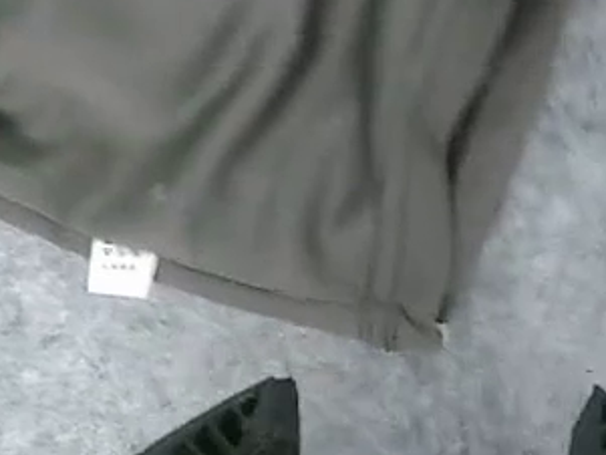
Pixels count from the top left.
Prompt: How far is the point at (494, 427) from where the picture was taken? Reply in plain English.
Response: Looking through the camera, the point at (494, 427) is about 24.2 cm away.

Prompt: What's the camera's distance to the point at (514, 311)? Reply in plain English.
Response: From where the picture was taken, the point at (514, 311) is about 23.4 cm away.

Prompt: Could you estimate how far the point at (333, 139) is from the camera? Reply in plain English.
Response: From where the picture was taken, the point at (333, 139) is about 22.8 cm away.

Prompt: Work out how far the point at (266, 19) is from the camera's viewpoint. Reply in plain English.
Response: As far as I can tell, the point at (266, 19) is 22.2 cm from the camera.

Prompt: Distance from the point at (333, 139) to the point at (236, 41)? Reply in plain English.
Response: distance from the point at (236, 41) to the point at (333, 139) is roughly 3.3 cm

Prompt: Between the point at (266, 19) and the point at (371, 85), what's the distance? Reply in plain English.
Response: As the crow flies, the point at (266, 19) to the point at (371, 85) is 3.0 cm.

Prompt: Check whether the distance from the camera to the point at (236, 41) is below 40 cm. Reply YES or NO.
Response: YES

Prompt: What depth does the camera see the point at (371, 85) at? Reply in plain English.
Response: The point at (371, 85) sits 22.4 cm from the camera.

